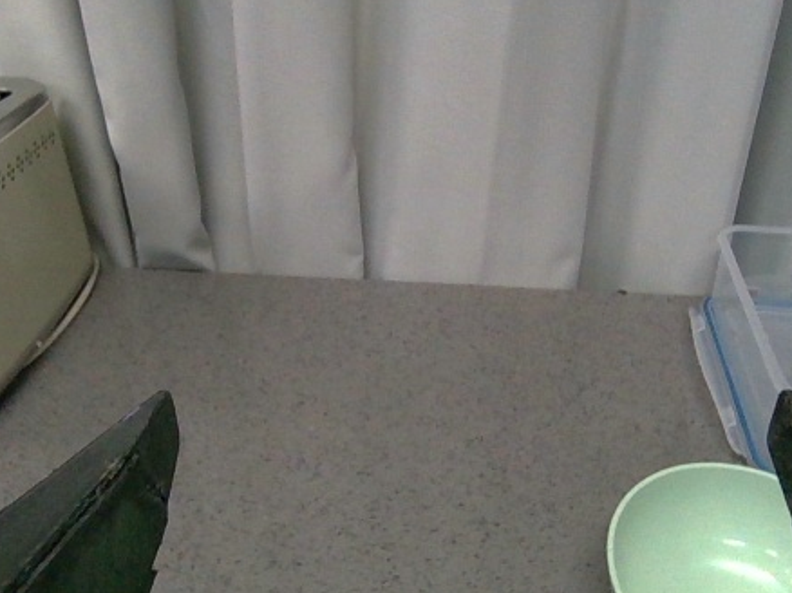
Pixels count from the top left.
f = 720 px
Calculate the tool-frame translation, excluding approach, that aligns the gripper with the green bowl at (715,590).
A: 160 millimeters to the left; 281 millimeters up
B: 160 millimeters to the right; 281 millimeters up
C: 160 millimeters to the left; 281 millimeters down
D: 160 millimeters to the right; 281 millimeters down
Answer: D
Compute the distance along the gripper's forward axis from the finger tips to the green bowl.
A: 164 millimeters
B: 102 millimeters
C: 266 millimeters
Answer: A
